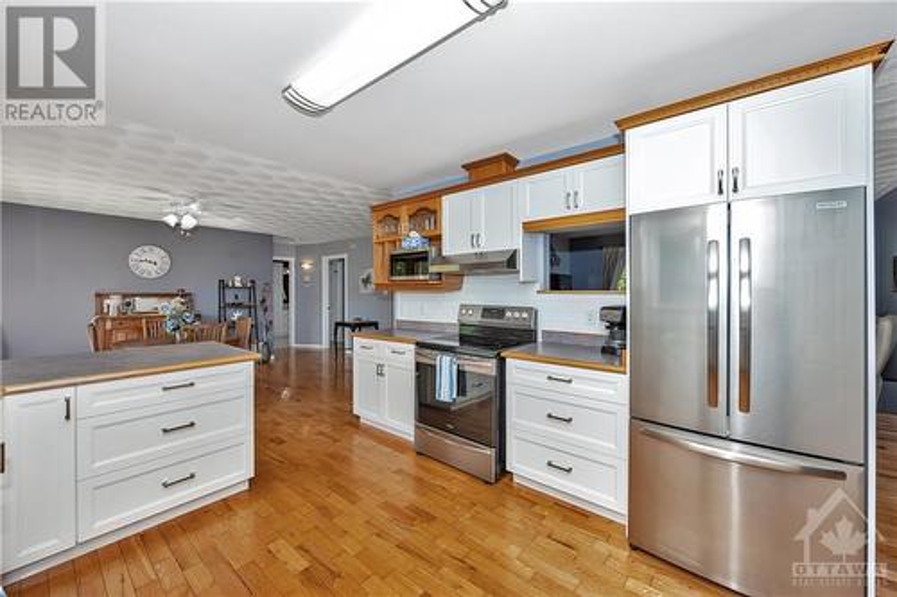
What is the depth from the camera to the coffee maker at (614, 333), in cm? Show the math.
Edges: (612, 305), (612, 355)
Actual span across the line of sight ≈ 32.7 cm
Span in pixels = 355 - 305 = 50 px
Focal length ≈ 360 px
Distance = focal length * actual span / span in pixels = 360 * 32.7 / 50 = 235.4 cm
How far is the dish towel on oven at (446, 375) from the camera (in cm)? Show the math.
Edges: (446, 354), (446, 402)
Actual span across the line of sight ≈ 35.7 cm
Span in pixels = 402 - 354 = 48 px
Distance = focal length * actual span / span in pixels = 360 * 35.7 / 48 = 267.8 cm
